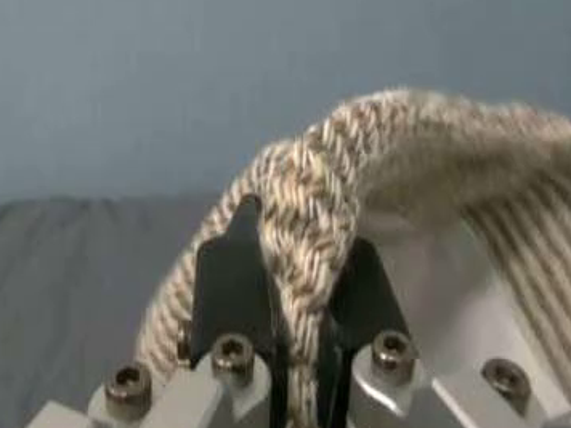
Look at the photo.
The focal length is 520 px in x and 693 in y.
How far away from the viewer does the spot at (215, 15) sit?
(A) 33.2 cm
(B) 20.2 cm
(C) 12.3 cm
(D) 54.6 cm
D
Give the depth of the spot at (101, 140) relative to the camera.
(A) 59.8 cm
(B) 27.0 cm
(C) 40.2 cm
A
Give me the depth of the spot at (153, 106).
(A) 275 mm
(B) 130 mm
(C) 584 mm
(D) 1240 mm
C
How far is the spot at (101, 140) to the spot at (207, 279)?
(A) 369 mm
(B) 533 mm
B
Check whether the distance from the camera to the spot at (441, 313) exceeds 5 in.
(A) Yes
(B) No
A
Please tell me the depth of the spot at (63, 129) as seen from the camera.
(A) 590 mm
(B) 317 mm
A
